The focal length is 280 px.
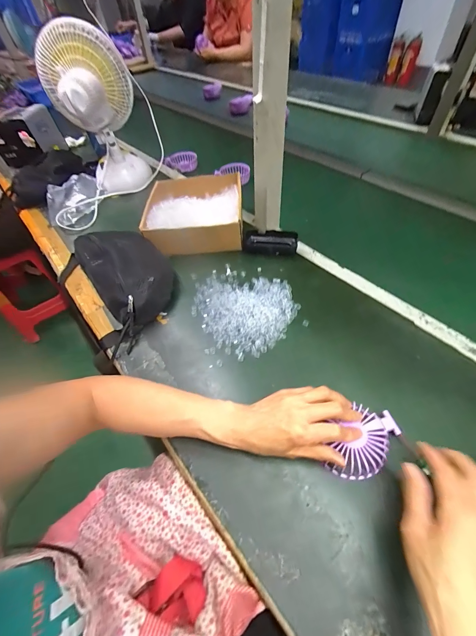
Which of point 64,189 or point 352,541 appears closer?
point 352,541

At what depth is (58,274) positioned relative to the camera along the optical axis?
626 mm

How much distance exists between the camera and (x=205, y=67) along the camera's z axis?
1.811 m

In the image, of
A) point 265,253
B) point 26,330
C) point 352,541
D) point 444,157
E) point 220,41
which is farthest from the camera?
point 220,41

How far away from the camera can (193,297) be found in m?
0.513

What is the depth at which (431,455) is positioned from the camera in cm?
28.5

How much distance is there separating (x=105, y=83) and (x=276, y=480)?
36.47 inches

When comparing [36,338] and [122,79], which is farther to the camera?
[36,338]

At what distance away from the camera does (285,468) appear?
0.349 metres

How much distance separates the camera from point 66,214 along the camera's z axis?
0.722m

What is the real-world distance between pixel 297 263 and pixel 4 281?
1.452 m

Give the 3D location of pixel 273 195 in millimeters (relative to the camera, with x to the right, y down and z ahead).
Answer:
(76, -260, 597)

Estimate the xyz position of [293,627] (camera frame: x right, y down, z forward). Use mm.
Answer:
(53, 296, 268)

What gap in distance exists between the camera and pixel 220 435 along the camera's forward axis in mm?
335

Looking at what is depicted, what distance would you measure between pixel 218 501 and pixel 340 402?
7.33 inches

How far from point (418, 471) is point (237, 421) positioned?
191mm

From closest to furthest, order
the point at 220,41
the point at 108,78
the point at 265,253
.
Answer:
the point at 265,253 < the point at 108,78 < the point at 220,41

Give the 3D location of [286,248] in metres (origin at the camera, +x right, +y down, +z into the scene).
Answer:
(0.099, -0.140, 0.567)

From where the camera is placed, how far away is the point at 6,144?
91.7 cm

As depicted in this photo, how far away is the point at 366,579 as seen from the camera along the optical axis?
281 millimetres

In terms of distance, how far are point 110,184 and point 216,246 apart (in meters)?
0.393

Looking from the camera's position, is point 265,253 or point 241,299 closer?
point 241,299

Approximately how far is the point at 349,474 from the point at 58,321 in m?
1.498
